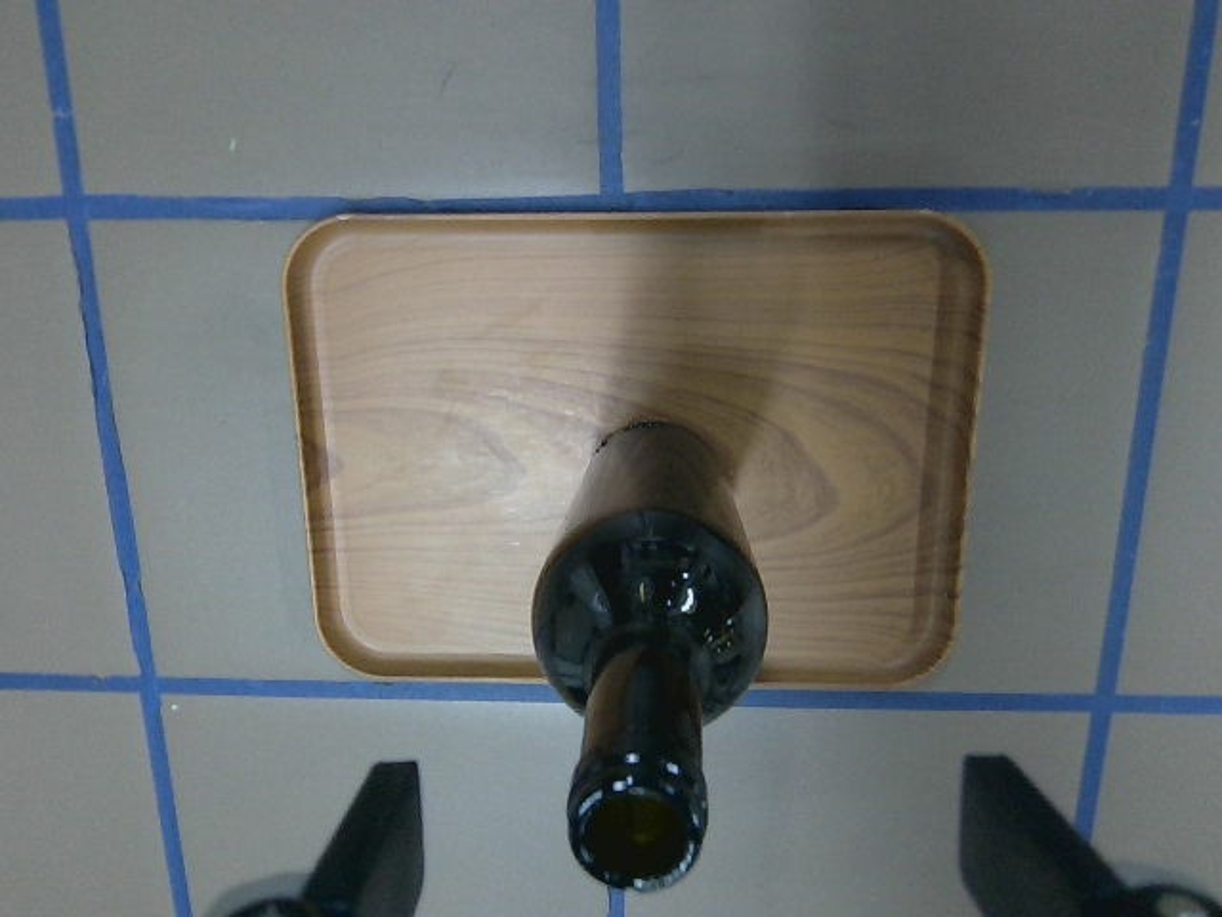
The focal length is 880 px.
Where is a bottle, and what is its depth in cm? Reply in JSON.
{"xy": [652, 610], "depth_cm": 24.1}
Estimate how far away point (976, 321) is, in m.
0.391
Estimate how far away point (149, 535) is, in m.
0.437
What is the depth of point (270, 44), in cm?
37.7
